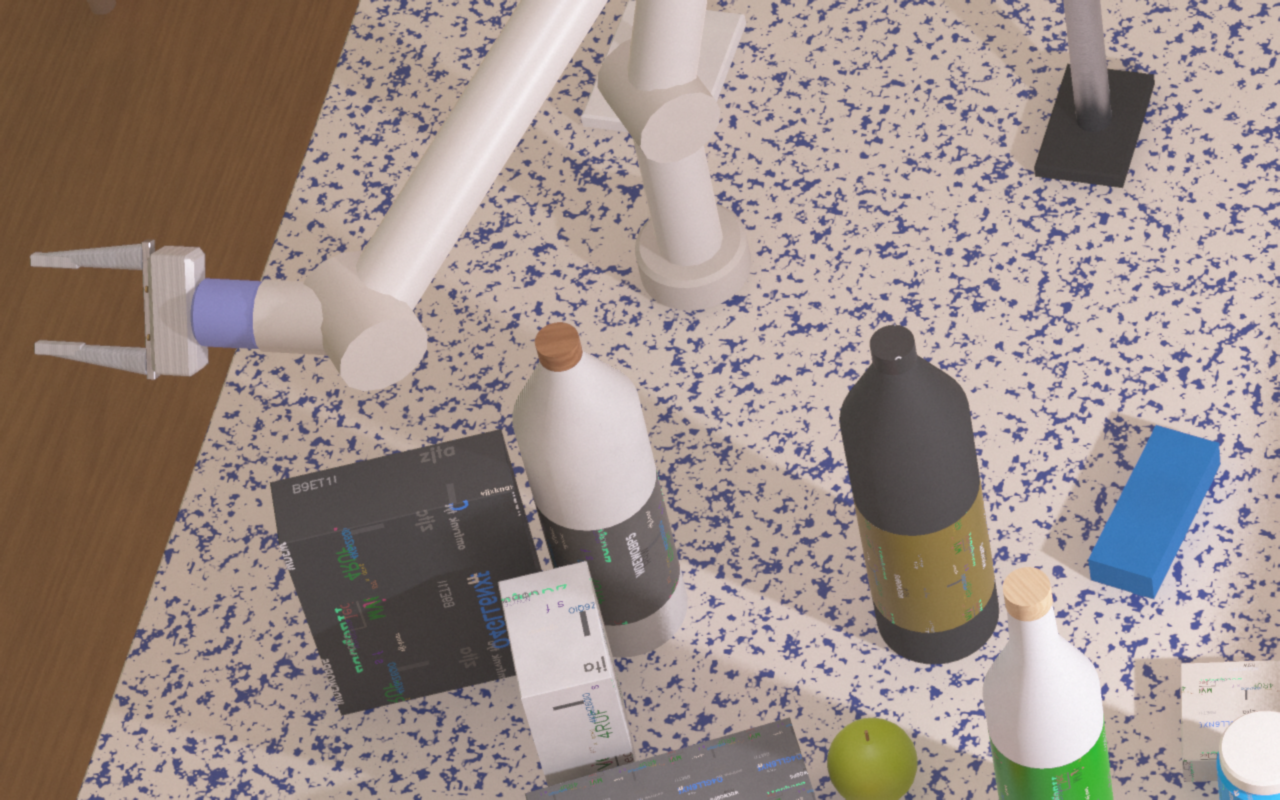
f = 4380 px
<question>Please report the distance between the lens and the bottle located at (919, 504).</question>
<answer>approximately 2.94 m</answer>
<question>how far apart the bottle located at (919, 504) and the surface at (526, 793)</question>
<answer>approximately 0.33 m</answer>
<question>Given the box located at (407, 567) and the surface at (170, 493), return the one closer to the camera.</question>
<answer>the box located at (407, 567)</answer>
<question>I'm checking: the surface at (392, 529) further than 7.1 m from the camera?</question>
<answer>no</answer>
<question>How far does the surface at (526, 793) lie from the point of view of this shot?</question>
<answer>approximately 2.99 m</answer>
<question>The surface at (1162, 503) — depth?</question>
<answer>approximately 3.12 m</answer>
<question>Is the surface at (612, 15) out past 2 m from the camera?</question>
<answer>yes</answer>
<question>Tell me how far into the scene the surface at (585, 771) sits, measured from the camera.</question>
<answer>approximately 3.02 m</answer>
